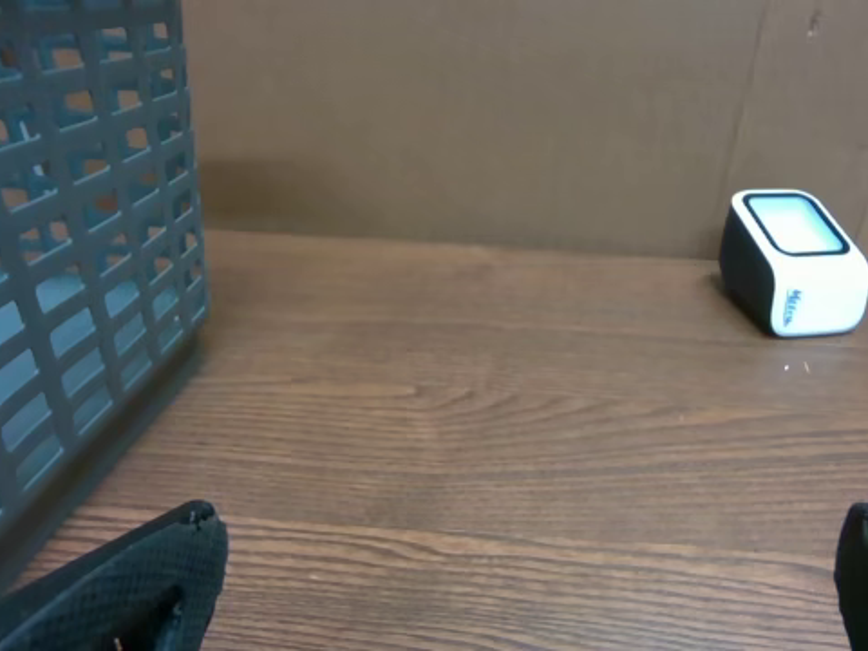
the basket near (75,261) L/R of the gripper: left
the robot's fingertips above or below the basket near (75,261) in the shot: below
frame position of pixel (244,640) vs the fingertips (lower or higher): lower
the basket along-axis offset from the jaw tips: 17.4 centimetres
